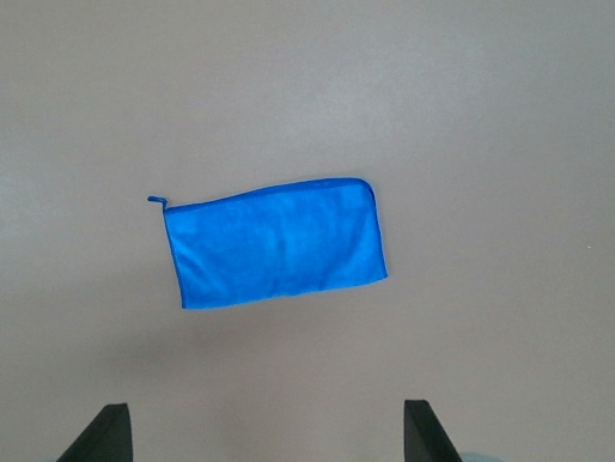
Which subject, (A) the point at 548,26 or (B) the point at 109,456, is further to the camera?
(A) the point at 548,26

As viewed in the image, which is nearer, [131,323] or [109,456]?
[109,456]

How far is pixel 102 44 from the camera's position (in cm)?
61.8

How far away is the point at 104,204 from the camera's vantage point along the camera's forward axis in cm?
64.0

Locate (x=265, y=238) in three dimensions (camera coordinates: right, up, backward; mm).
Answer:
(-57, -11, -620)

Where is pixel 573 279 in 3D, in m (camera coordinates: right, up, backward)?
(0.365, -0.067, -0.637)

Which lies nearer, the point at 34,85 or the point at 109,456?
the point at 109,456

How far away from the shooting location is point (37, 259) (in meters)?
0.65

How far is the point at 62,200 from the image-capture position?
2.091 feet

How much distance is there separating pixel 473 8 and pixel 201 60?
0.36 meters

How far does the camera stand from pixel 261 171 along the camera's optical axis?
642 mm

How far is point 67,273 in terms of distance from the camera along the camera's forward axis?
650 millimetres

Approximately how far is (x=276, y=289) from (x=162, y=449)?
0.30m

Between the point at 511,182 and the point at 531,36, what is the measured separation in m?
0.19

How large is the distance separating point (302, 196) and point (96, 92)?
0.32m

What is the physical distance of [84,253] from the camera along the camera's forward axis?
2.122ft

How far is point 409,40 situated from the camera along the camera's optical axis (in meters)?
0.61

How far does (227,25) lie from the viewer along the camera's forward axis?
617 millimetres

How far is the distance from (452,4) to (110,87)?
46.5 cm

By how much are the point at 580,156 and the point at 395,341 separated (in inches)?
13.84

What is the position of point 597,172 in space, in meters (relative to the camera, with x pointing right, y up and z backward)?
(0.385, 0.077, -0.618)
